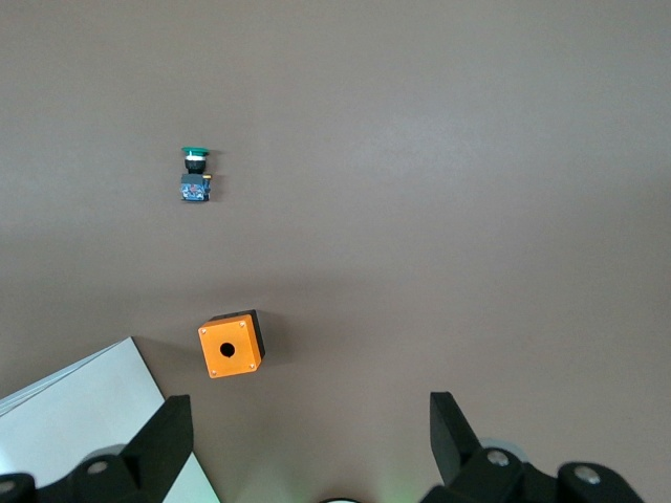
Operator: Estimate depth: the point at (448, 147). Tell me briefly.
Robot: Approximately 59.8 centimeters.
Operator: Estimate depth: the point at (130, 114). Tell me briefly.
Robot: Approximately 61.2 centimeters.
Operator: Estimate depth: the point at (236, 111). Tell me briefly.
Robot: Approximately 60.5 centimeters.
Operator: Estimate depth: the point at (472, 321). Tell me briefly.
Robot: Approximately 63.0 centimeters.
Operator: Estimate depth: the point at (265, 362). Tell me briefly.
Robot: Approximately 65.4 centimeters.
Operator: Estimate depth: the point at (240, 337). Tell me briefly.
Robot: Approximately 58.6 centimeters.
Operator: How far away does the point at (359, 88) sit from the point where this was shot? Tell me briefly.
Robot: 59.3 centimeters, roughly.
